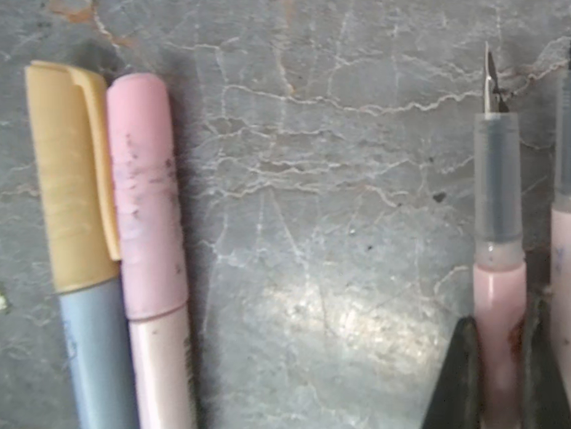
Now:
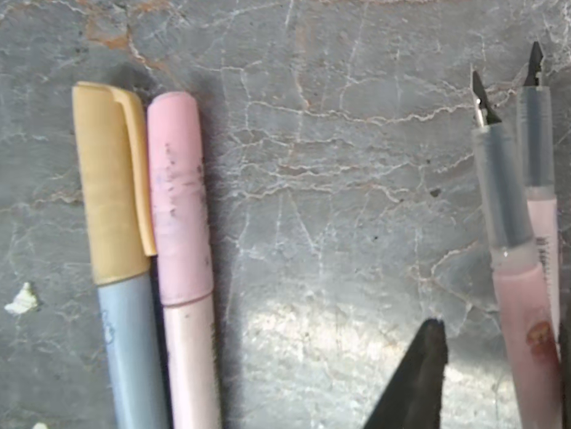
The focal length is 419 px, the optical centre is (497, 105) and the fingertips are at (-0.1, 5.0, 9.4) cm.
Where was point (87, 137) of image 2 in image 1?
[43, 125]
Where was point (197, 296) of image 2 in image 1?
[166, 310]
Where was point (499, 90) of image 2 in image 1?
[518, 75]
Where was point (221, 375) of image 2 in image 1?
[198, 395]
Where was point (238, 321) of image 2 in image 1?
[216, 335]
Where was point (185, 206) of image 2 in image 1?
[150, 207]
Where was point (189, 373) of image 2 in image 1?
[158, 397]
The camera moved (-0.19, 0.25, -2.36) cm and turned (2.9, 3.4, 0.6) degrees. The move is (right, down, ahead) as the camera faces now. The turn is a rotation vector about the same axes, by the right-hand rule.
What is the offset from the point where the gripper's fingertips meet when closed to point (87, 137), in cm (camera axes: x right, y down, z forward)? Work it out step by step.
Same point in image 1: (43, 125)
Lens distortion: small
Without the rotation = (43, 125) rotated by (-2.9, -3.4, -0.6) degrees = (-17, 154)
Shift in x = -17 - 87 = -104 px
Pixels from centre = -17 - 497 = -514 px
Depth = (focal length * move right - pixels from centre * move ahead) / shift = (419 * (-0.19) - (-514) * (-2.36)) / (-104) = (-79.61 - 1213.04) / (-104) = -1292.65 / (-104) = 12.4 cm
Right of the camera = (x - centre x) * depth / focal length = (87 - 497) * 12.4 / 419 = -12.1 cm
Down from the camera = (y - centre y) * depth / focal length = (137 - 105) * 12.4 / 419 = 0.9 cm
Offset = (right, down, depth) - fingertips = (-12.1, 0.9, 12.4) - (-0.1, 5.0, 9.4) = (-12.0, -4.1, 3.0) cm
Would the fingertips close on that exact spot? no
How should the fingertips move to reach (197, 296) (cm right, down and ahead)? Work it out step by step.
Same point in image 1: (166, 310)
Lens distortion: small
Without the rotation = (166, 310) rotated by (-2.9, -3.4, -0.6) degrees = (116, 352)
Shift in x = 116 - 197 = -81 px
Pixels from centre = 116 - 497 = -381 px
Depth = (focal length * move right - pixels from centre * move ahead) / shift = (419 * (-0.19) - (-381) * (-2.36)) / (-81) = (-79.61 - 899.16) / (-81) = -978.77 / (-81) = 12.1 cm
Right of the camera ~ -8.7 cm
Down from the camera ~ 5.2 cm
Offset = (right, down, depth) - fingertips = (-8.7, 5.2, 12.1) - (-0.1, 5.0, 9.4) = (-8.6, 0.2, 2.7) cm
Would the fingertips close on that exact spot? no
